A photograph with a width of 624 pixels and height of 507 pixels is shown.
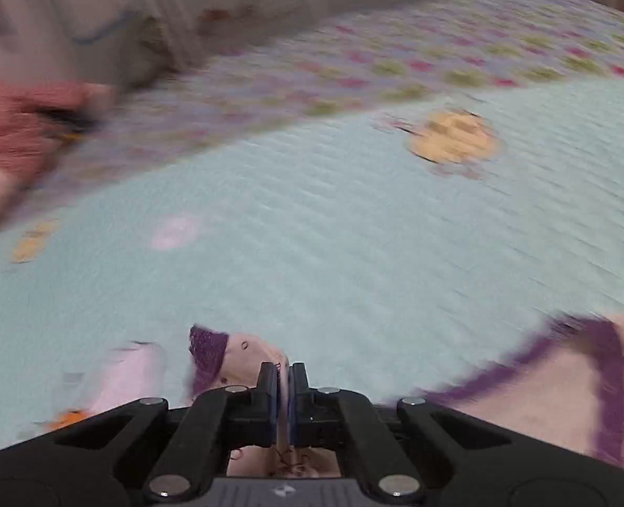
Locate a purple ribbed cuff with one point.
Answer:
(207,351)

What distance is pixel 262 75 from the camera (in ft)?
2.23

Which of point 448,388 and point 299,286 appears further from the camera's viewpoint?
point 299,286

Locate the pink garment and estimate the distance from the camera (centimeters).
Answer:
[600, 409], 11.6 centimeters

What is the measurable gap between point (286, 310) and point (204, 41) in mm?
1947

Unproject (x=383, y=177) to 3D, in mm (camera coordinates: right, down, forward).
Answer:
(55, -58, 292)

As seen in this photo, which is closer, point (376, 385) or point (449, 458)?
point (449, 458)

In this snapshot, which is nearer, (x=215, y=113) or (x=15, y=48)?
(x=215, y=113)

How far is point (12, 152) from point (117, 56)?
1322 mm

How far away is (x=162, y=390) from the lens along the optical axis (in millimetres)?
200

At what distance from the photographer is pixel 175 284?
10.78 inches

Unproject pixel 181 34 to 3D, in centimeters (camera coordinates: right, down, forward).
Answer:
(-64.4, -113.6, 170.0)

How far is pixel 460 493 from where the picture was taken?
0.173ft

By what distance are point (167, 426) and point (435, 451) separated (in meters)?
0.06

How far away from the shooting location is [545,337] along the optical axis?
0.15 m

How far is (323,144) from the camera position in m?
0.37

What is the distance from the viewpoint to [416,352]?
174mm

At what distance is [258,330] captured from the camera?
215 millimetres

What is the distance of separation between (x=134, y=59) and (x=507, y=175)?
84.23 inches
